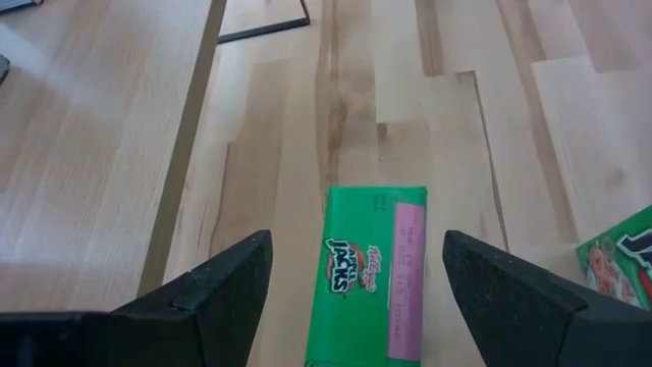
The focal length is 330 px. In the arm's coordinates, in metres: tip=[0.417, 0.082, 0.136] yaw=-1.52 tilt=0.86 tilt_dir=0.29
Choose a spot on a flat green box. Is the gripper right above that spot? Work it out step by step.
Flat green box: at (370, 273)
Spot straight below the gripper: (366, 255)
Offset right in the image ≈ 0.001 m
Offset up in the image ≈ -0.007 m
Image right, in the arm's axes = (cos(yaw), sin(yaw)) = (cos(-1.52), sin(-1.52)) = (0.051, -0.999)
Image up, in the arm's axes = (-sin(yaw), cos(yaw)) = (0.999, 0.051)
Move = offset right × image right + offset up × image up = 0.001 × (0.051, -0.999) + (-0.007) × (0.999, 0.051) = (-0.007, -0.001) m
Target = tip + move = (0.417, 0.082) + (-0.007, -0.001) = (0.410, 0.081) m
Length of the move = √((-0.007)² + (-0.001)²) = 0.007 m
Lined up (within 0.02 m)? 0.007 < 0.02, so yes
